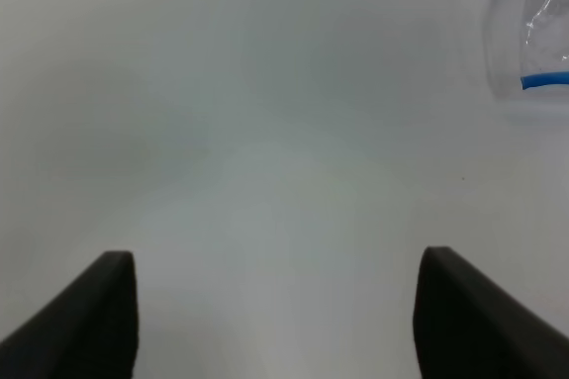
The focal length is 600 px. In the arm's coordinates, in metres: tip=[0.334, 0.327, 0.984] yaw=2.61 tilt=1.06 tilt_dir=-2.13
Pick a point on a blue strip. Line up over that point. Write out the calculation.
Blue strip: at (549, 77)
Where the gripper would land: below the image
Offset right in the image ≈ 0.226 m
Offset up in the image ≈ 0.266 m
Image right, in the arm's axes = (cos(yaw), sin(yaw)) = (cos(2.61), sin(2.61)) = (-0.862, 0.507)
Image up, in the arm's axes = (-sin(yaw), cos(yaw)) = (-0.507, -0.862)
Move = offset right * image right + offset up * image up = 0.226 * (-0.862, 0.507) + 0.266 * (-0.507, -0.862) = (-0.330, -0.115) m
Target = tip + move = (0.334, 0.327) + (-0.330, -0.115) = (0.004, 0.212) m
Distance to move = sqrt((-0.330)^2 + (-0.115)^2) = 0.349 m
Already lined up (within 0.02 m)? 0.349 >= 0.02, so no
